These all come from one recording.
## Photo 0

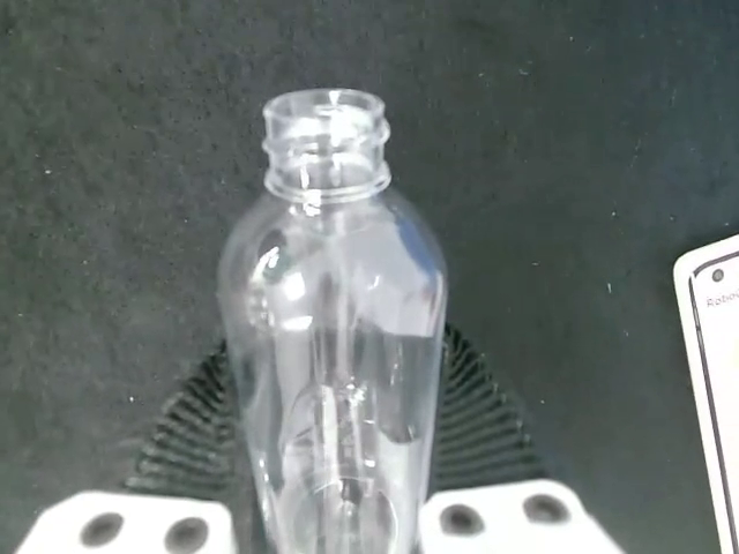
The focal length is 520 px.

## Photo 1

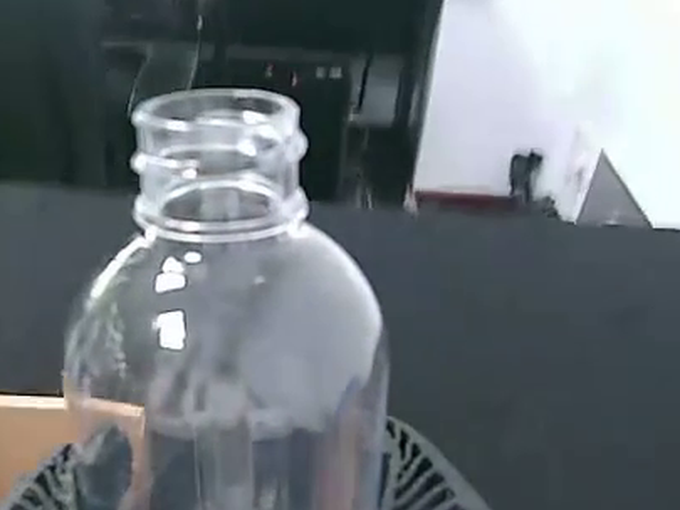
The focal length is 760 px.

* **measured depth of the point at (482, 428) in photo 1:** 12.4 in
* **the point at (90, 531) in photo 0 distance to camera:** 2.9 in
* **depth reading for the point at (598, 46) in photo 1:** 56.5 in
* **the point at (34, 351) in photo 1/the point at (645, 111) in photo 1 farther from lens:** the point at (645, 111) in photo 1
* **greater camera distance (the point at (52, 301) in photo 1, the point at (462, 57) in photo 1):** the point at (462, 57) in photo 1
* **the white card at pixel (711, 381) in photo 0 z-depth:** 8.0 in
